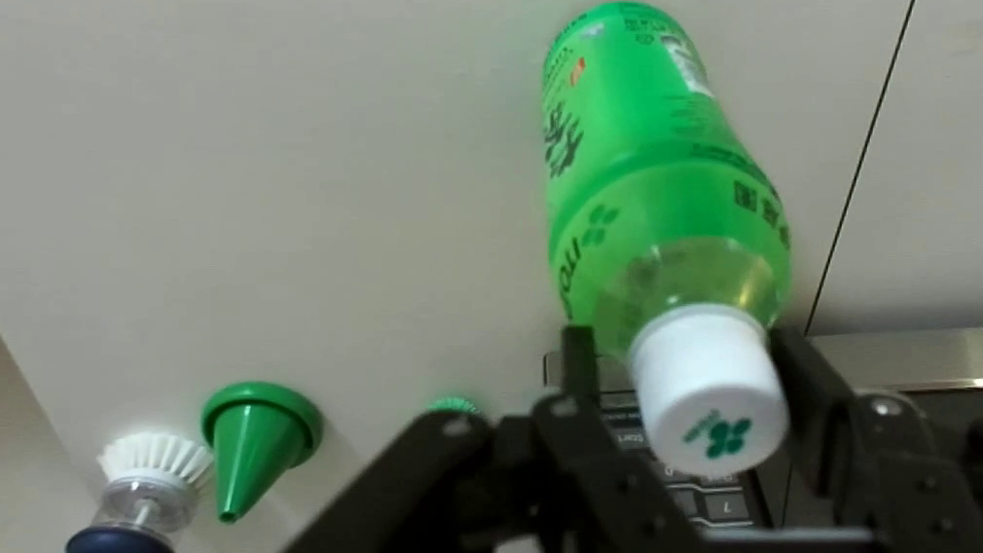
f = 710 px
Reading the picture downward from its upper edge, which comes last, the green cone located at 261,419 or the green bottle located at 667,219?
The green cone.
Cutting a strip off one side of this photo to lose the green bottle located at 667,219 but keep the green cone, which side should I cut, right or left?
Right.
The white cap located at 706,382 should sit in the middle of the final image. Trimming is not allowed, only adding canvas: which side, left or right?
Right.
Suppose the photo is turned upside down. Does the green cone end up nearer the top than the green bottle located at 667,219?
Yes.
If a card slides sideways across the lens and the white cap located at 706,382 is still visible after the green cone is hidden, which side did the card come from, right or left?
Left.
